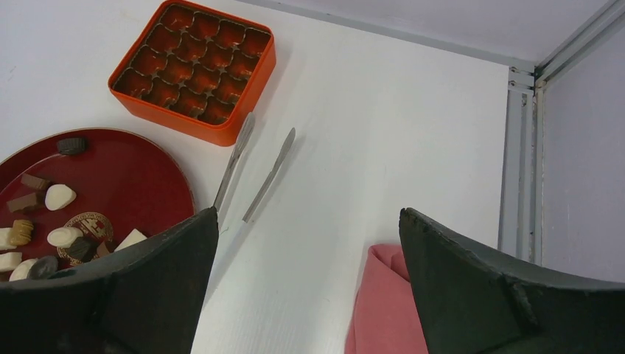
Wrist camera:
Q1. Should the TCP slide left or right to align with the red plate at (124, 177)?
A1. left

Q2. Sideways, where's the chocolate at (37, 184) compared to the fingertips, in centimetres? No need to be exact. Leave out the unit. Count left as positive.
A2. 36

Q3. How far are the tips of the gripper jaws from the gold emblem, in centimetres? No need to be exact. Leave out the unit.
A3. 40

